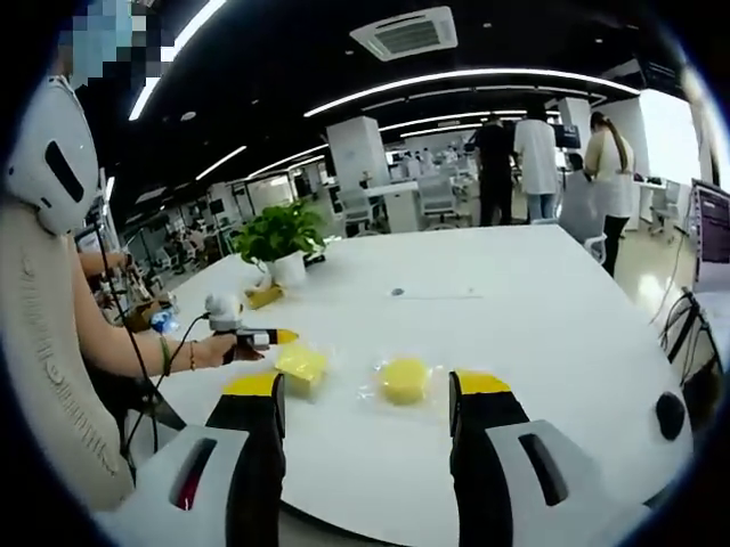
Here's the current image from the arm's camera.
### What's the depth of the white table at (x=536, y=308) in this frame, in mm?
468

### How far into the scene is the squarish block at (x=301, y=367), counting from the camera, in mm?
433

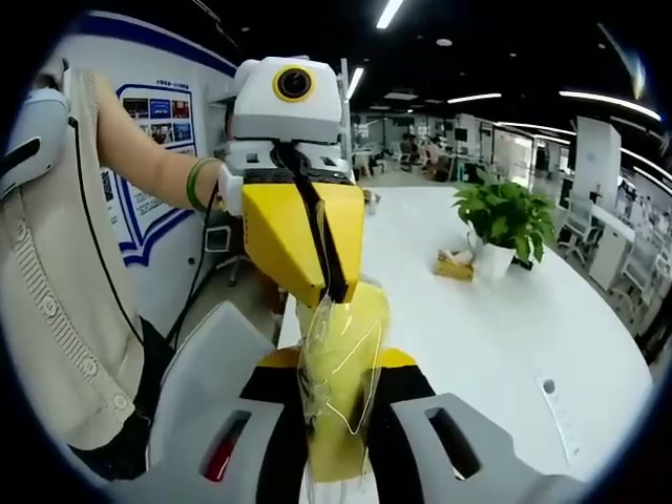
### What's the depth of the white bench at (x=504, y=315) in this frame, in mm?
468

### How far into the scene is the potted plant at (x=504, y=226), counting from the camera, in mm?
472

